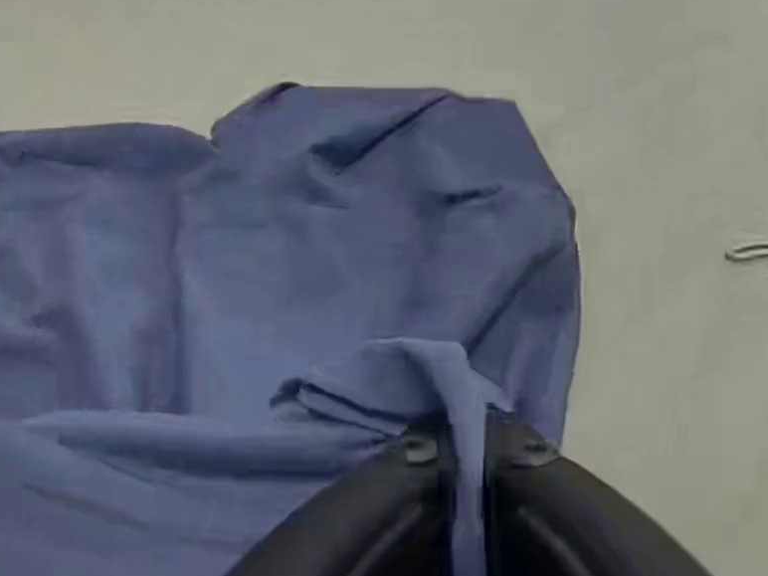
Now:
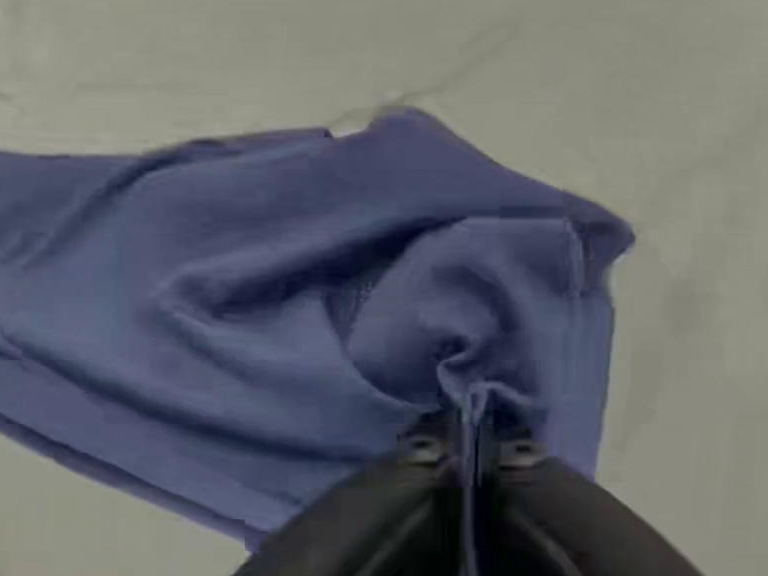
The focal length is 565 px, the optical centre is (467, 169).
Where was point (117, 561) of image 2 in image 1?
out of view
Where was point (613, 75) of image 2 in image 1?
out of view
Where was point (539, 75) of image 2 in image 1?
out of view
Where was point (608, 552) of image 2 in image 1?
on the gripper
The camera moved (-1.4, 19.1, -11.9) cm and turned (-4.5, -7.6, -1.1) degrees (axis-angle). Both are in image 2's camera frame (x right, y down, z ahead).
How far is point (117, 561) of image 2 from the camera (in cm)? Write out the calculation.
In image 1: out of view, so can't triangulate
Depth by eye ≈ 12.6 cm
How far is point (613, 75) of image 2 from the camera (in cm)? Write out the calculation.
In image 1: out of view, so can't triangulate
Depth by eye ≈ 28.5 cm
